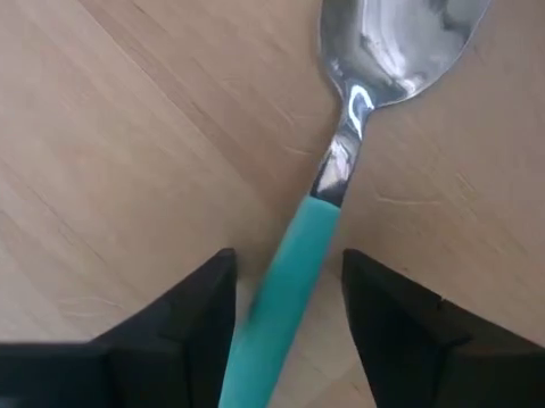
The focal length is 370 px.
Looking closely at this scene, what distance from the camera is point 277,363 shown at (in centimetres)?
9.2

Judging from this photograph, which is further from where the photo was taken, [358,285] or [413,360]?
[358,285]

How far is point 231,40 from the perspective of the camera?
9.2 centimetres

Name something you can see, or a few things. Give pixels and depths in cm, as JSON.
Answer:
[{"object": "teal-handled spoon", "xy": [349, 149], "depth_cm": 9.5}]

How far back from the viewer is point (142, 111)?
94 mm

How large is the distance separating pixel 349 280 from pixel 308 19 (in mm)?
66

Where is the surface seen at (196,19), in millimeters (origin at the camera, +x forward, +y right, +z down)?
(91, -19, -46)

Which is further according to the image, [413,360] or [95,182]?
[95,182]

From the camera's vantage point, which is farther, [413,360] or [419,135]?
[419,135]

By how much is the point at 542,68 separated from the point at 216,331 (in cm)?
10.2

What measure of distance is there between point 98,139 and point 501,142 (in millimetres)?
106

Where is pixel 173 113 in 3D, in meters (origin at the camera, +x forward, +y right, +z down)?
(0.095, -0.026, -0.024)

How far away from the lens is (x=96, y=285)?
10.2cm

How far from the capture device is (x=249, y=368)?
0.092m

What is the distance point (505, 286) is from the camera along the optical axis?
4.15 inches

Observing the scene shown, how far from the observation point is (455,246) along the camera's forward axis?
0.338 ft

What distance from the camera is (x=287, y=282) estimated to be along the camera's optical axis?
0.297 ft

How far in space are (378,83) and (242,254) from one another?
56mm
